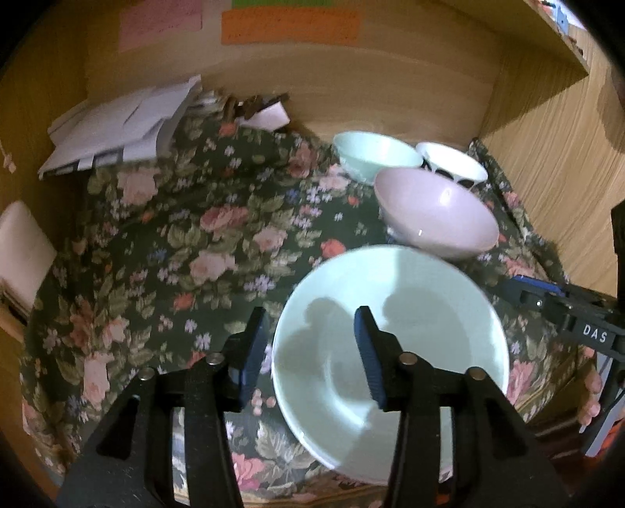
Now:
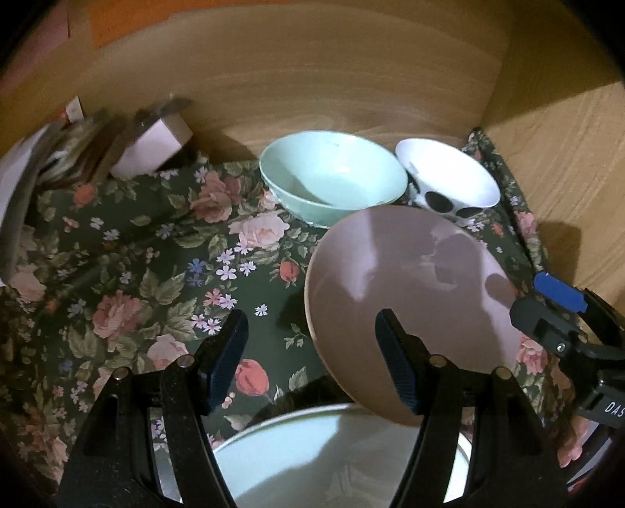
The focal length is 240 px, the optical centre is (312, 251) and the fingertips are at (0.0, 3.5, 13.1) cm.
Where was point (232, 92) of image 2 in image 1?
[314, 98]
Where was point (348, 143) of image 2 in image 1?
[384, 141]
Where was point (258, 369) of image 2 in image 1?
[338, 244]
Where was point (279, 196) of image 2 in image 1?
[346, 161]
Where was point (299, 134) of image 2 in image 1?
[354, 132]
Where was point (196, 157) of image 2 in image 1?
[291, 134]
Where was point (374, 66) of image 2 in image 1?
[404, 91]
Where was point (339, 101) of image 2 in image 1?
[380, 113]
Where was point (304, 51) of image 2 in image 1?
[361, 78]
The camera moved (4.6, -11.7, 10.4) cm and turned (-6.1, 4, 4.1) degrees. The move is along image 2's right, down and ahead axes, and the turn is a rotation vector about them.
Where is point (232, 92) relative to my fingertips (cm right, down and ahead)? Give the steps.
Match in image 1: (314, 98)
Lens distortion: too large to triangulate
Depth by eye ≈ 19.9 cm
Right of the camera ≈ -8.3 cm
Down from the camera ≈ -16.5 cm
Offset = (right, down, depth) - fingertips = (-8.3, -16.5, 19.9) - (0.0, 3.5, 13.1) = (-8.3, -20.0, 6.8) cm
Between the fingers? no
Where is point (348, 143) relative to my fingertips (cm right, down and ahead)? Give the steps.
Match in image 1: (384, 141)
Lens distortion: too large to triangulate
Depth by eye ≈ 26.3 cm
Right of the camera ≈ 4.4 cm
Down from the camera ≈ -12.9 cm
Offset = (right, down, depth) - fingertips = (4.4, -12.9, 26.3) - (0.0, 3.5, 13.1) = (4.4, -16.4, 13.2) cm
Between the fingers? no
